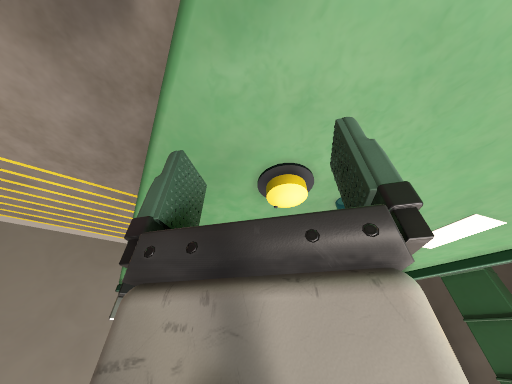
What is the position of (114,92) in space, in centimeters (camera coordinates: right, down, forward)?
(-84.9, -59.7, 112.4)

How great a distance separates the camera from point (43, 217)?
2.280 meters

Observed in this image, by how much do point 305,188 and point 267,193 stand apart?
0.089 metres

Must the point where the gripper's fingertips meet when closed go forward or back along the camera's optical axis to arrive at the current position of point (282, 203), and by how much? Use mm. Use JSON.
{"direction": "forward", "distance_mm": 327}

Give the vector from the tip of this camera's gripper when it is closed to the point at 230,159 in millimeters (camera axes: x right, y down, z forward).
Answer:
(-60, -49, 290)

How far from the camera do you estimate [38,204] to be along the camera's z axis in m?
2.057

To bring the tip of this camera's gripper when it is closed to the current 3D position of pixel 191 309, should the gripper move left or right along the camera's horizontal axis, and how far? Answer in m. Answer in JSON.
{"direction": "left", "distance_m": 0.022}

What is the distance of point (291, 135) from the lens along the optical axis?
0.370 m

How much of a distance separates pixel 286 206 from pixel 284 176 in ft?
0.268

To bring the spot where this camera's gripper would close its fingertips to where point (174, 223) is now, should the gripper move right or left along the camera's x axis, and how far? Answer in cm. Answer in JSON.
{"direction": "left", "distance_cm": 4.7}

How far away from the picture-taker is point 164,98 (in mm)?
313

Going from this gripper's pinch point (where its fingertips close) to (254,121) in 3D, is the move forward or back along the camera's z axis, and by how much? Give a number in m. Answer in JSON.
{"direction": "forward", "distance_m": 0.216}

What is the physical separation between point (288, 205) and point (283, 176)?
77mm

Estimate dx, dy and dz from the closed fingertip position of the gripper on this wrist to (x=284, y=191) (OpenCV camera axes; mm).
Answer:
(62, 23, 297)

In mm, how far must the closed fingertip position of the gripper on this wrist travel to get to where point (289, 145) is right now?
278

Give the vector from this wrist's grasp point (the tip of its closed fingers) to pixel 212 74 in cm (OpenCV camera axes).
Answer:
(-6.8, -15.4, 15.4)

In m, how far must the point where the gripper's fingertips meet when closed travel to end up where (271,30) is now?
0.218

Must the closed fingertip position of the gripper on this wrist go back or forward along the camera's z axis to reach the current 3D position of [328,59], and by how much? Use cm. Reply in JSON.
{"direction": "forward", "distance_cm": 13.9}

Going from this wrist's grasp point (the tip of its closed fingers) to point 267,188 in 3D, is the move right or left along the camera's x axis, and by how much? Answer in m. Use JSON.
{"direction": "right", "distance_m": 0.025}

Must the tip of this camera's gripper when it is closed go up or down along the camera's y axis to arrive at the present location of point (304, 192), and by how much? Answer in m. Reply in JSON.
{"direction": "down", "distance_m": 0.025}
